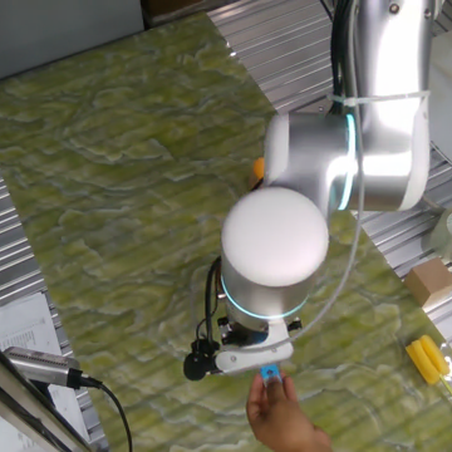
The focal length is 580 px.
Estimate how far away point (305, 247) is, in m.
0.473
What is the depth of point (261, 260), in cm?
47.2
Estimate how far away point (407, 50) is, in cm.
56.0
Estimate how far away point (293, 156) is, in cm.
55.7
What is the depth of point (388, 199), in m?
0.588
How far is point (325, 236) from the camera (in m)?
0.481
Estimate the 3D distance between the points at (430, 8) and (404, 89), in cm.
8.4
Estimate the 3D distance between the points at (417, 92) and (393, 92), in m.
0.026
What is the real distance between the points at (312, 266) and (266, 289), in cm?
5.3
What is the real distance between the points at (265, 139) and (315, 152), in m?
0.053
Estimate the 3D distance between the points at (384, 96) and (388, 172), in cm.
7.5
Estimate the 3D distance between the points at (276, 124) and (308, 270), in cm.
17.1
